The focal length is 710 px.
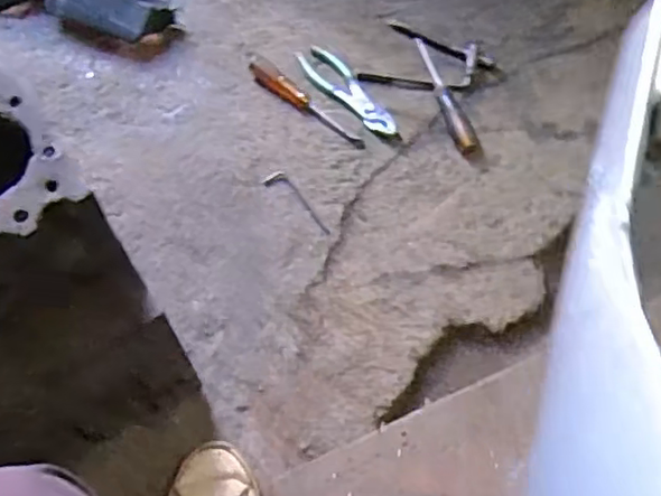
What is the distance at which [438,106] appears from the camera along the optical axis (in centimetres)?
100.6

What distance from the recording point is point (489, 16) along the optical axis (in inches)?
43.72

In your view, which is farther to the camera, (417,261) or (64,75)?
(64,75)

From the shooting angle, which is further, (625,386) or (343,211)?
(343,211)

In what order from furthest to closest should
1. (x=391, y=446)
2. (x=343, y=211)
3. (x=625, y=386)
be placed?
(x=343, y=211)
(x=391, y=446)
(x=625, y=386)

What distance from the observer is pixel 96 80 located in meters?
1.04

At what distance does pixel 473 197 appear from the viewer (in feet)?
3.07

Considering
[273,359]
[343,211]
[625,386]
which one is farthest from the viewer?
[343,211]

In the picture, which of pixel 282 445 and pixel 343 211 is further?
pixel 343 211

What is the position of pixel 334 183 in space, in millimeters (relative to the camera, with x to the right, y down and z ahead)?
(4, -86, 945)

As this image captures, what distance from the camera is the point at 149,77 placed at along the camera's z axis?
1043 millimetres

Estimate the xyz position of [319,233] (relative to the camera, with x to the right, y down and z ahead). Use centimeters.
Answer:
(-1.4, -1.8, 90.3)

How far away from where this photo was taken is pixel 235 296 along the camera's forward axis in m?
0.85

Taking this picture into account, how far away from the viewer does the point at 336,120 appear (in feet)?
3.27

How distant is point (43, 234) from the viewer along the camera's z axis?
0.54 metres

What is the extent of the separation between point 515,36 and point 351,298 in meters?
0.51

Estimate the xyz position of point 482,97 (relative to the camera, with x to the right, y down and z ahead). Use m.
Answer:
(0.216, -0.214, 1.035)

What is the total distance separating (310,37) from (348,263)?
0.40 meters

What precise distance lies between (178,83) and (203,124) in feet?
0.30

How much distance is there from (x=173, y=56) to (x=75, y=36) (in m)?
0.16

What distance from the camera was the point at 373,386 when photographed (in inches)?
31.52

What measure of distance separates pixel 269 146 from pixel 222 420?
0.38 meters

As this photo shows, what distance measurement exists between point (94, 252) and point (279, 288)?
0.32 metres
